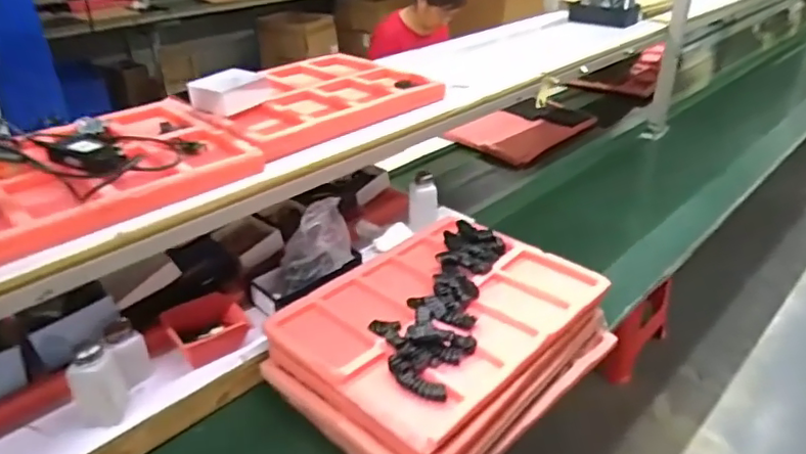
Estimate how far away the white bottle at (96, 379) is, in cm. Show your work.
Endpoints: (80, 348), (117, 424)
Physical size: about 12.1 cm
Size in pixels = sqrt((117 - 80)^2 + (424 - 348)^2) = 85 px
Focal length: about 590 px
Distance from the camera = focal length * physical size / size in pixels = 590 * 12.1 / 85 = 84.0 cm
